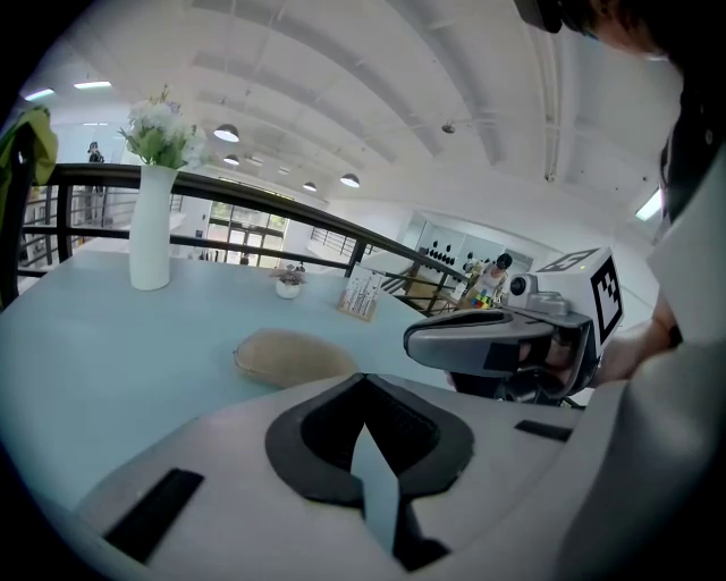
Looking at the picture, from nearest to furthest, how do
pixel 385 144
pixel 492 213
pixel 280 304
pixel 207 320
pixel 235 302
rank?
pixel 207 320 < pixel 235 302 < pixel 280 304 < pixel 492 213 < pixel 385 144

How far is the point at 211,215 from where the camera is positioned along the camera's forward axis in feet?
13.804

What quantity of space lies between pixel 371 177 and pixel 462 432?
582.3cm

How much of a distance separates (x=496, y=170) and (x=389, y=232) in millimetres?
3018

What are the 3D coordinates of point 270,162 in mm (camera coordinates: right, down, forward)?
(-2943, -4002, 4285)

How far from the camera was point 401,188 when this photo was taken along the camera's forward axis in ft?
13.752

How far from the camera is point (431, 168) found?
139.88 inches

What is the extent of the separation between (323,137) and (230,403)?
537.1 cm

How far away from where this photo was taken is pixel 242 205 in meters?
0.513

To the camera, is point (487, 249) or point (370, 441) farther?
point (487, 249)

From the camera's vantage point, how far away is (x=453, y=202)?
3.375 metres

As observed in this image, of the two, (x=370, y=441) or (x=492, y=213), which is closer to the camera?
(x=370, y=441)

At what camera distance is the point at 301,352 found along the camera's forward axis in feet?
0.669

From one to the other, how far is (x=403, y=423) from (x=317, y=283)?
1.938ft

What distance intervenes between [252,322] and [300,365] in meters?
0.159

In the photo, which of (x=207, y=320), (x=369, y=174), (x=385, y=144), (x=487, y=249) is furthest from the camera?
(x=369, y=174)

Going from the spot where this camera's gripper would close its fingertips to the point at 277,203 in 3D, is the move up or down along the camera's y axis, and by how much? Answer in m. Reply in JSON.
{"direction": "up", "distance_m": 0.379}

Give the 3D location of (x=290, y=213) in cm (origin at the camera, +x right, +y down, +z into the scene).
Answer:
(-29.3, -30.4, 62.7)

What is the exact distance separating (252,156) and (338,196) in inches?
122.02

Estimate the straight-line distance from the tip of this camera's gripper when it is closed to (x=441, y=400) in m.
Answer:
0.053

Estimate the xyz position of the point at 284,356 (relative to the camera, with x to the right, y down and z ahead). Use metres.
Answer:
(-0.097, 0.083, 0.191)

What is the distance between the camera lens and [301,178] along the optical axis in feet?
16.811

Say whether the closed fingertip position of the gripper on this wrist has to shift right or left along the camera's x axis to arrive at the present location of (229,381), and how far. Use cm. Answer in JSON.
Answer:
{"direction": "left", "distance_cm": 17.1}

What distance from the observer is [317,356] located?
0.683ft

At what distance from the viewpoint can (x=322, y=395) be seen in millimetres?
72

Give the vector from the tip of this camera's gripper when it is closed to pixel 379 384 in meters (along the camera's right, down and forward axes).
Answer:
(0.001, 0.002, -0.018)

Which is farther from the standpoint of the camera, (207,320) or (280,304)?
(280,304)
